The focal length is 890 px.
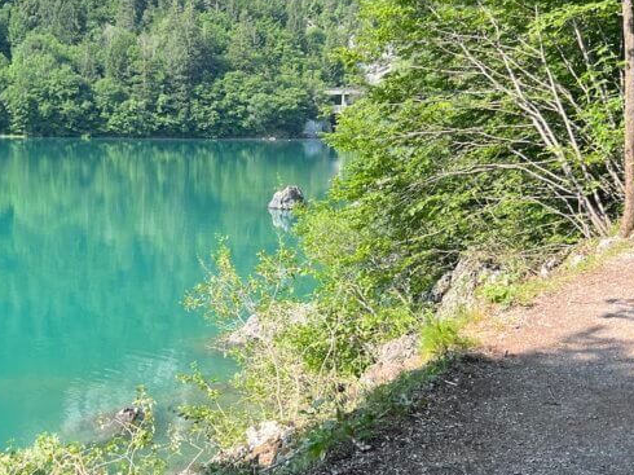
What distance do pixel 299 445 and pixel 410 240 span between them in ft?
29.2

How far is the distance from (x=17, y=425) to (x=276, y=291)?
326 inches

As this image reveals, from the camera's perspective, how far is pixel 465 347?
26.4ft

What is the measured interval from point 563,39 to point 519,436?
31.8 ft

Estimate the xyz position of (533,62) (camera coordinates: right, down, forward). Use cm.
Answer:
(327, -267, 1490)

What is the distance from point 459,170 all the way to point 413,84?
2.17 metres

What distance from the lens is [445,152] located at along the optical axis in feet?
49.6

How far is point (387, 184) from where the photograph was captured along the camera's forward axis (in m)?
15.5

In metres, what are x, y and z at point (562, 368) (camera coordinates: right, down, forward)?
(1.94, 1.07, 7.57)

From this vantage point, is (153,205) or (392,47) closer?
(392,47)

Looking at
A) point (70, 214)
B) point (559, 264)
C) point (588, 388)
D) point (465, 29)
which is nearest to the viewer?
point (588, 388)

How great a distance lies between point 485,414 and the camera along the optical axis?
260 inches

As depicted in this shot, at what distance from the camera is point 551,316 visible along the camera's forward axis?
9.11 meters

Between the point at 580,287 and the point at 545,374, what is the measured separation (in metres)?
2.96

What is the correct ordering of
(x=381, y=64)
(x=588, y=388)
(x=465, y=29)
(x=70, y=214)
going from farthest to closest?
1. (x=70, y=214)
2. (x=381, y=64)
3. (x=465, y=29)
4. (x=588, y=388)

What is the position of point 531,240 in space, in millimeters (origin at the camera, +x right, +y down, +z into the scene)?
(3229, 76, 14569)

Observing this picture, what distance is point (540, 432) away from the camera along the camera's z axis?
20.6 feet

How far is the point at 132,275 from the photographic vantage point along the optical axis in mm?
38533

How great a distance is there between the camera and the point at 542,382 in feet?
23.8

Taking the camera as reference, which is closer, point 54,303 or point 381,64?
point 381,64

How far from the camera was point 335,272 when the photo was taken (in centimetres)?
1592

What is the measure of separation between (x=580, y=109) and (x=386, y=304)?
4226 millimetres
